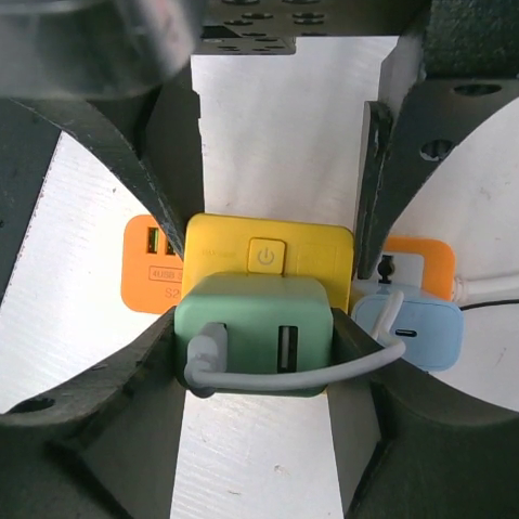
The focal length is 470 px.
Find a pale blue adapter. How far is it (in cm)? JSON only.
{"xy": [427, 326], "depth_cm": 17.1}
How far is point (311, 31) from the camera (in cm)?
10.9
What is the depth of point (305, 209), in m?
0.248
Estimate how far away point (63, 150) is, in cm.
26.1
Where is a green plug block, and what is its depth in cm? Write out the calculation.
Pixel: (271, 308)
Endpoints: (174, 332), (332, 315)
Span in the image = sqrt((332 - 174)^2 + (332 - 315)^2) = 159 px
Actual span: about 4.1 cm
Depth = focal length * actual span / span in the image = 470 * 4.1 / 159 = 12.1 cm
